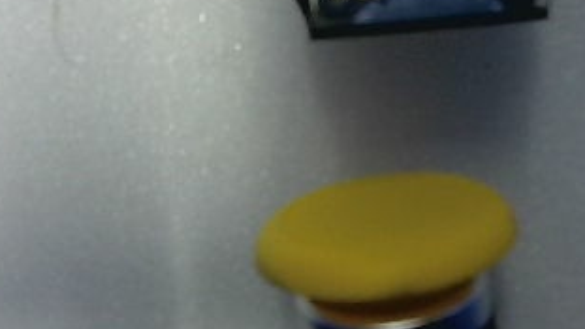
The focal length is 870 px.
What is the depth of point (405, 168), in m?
0.15
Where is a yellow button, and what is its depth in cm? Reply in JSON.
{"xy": [382, 237], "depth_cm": 12.7}
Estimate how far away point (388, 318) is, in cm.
12.0
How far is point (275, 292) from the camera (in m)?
0.15
